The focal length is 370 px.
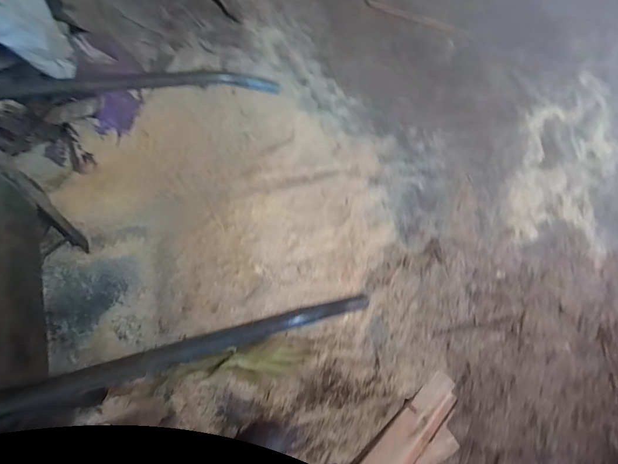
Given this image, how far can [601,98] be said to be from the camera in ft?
5.455

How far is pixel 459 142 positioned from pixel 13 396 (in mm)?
1577

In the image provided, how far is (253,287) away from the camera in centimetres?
125.6

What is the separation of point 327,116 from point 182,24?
0.834 m

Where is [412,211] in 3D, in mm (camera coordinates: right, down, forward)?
(389, -76, 1415)

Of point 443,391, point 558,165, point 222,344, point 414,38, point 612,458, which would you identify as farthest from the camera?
point 414,38

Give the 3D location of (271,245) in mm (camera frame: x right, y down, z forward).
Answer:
(-133, 47, 1322)

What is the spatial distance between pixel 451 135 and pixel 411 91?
0.253 metres

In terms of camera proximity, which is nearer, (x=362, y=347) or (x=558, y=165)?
(x=362, y=347)

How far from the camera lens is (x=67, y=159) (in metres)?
1.395

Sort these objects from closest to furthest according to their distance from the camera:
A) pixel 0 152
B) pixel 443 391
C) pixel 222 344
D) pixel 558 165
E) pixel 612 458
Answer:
pixel 222 344
pixel 443 391
pixel 0 152
pixel 612 458
pixel 558 165

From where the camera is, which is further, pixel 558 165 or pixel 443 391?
pixel 558 165

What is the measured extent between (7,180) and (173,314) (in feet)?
1.981

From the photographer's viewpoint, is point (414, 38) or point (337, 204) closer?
point (337, 204)

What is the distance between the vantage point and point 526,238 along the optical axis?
4.592ft

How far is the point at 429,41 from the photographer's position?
1.679 metres

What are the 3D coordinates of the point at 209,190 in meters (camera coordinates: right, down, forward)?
(-0.377, -0.155, 1.393)

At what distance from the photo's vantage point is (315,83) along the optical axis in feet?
5.259

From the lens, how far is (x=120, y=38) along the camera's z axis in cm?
162.1

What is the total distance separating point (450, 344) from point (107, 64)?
164.9 centimetres

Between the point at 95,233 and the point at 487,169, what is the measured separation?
4.955 feet

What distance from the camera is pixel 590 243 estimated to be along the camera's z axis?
141.5 centimetres

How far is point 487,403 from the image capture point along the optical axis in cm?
118.1
